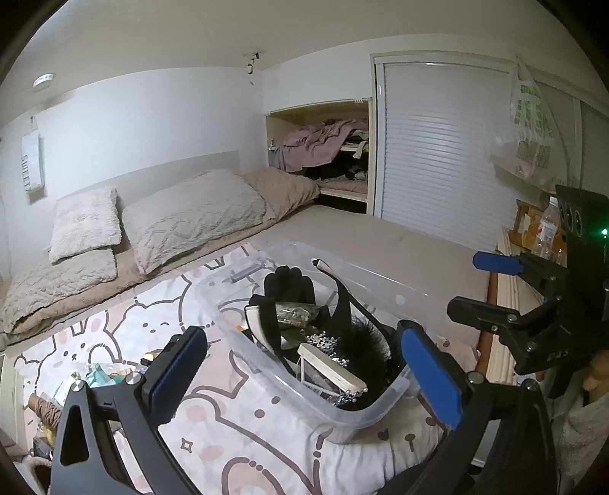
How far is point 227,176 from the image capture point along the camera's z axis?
3.784ft

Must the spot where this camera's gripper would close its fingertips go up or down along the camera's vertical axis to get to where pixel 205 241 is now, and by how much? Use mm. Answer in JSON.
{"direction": "up", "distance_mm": 122}

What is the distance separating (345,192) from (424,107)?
0.66m

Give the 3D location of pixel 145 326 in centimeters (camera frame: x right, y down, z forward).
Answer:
(-46.6, 19.3, 56.4)

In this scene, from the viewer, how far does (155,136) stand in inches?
37.30

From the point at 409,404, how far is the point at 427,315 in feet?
0.59

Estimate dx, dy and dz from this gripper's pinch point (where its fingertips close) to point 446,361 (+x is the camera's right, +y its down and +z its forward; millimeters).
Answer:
(58, 5, -56)

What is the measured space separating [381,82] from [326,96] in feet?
1.08

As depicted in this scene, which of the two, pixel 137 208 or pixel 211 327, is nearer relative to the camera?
pixel 211 327

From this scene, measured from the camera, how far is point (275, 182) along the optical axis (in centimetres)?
128.1

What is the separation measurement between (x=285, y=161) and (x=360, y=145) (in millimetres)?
561

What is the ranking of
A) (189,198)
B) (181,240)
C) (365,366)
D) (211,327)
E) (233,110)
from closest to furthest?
(365,366) → (211,327) → (181,240) → (189,198) → (233,110)

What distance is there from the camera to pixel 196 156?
1.17 meters

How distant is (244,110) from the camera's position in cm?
126.0

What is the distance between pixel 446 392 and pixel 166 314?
734 mm

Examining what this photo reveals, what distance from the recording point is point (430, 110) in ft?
2.35

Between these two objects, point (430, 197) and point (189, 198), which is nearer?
point (430, 197)

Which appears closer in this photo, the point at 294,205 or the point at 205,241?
the point at 205,241

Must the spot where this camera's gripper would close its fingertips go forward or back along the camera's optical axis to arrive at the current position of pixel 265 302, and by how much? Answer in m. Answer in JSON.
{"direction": "forward", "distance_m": 0.207}

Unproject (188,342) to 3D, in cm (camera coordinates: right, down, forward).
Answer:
(-5.0, 3.6, 9.0)

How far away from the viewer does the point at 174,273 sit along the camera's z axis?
80.9 centimetres

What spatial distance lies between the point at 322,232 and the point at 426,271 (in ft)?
1.61

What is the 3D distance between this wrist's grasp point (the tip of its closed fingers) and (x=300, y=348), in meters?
0.24

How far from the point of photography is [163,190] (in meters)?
0.99

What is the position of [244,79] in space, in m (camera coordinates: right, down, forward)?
(-0.376, -1.184, 1.148)

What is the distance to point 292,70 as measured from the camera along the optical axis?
3.451 ft

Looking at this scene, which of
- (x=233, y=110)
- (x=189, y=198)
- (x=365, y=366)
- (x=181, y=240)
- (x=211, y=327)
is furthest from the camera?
(x=233, y=110)
